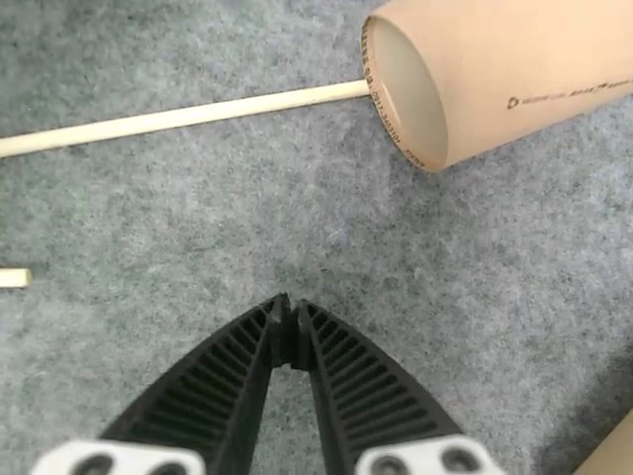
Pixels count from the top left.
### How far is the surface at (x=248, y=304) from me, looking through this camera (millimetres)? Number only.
148

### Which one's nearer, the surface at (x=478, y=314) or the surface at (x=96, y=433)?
surface at (x=96, y=433)

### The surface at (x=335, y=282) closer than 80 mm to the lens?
nope

